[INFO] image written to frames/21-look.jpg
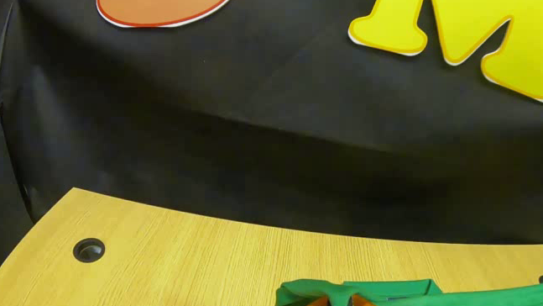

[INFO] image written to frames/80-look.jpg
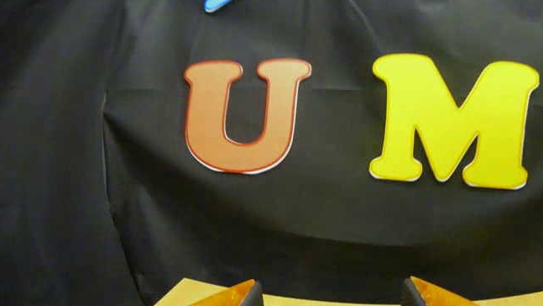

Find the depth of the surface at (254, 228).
The depth is 49.7 centimeters.

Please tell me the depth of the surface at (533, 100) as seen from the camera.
I'd estimate 31.9 centimeters.

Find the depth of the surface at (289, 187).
It's 46.9 centimeters away.

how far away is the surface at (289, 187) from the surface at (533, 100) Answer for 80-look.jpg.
Somewhere around 51.3 centimeters.

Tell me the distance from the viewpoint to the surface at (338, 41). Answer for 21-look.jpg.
It's about 26.1 centimeters away.

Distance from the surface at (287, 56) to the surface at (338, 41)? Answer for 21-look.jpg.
It comes to 5.7 centimeters.

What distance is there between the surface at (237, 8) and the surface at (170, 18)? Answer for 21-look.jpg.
Around 8.1 centimeters.

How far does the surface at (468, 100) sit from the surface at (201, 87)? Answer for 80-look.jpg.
Close to 50.1 centimeters.

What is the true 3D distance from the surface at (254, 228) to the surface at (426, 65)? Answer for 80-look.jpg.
That's roughly 45.8 centimeters.

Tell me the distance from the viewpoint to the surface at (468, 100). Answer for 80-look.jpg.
Somewhere near 35.9 centimeters.

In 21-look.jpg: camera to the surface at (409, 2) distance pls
It's about 22.3 centimeters away.

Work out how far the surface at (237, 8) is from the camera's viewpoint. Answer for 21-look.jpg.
Approximately 25.5 centimeters.

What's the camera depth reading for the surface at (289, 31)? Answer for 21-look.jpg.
It's 26.2 centimeters away.

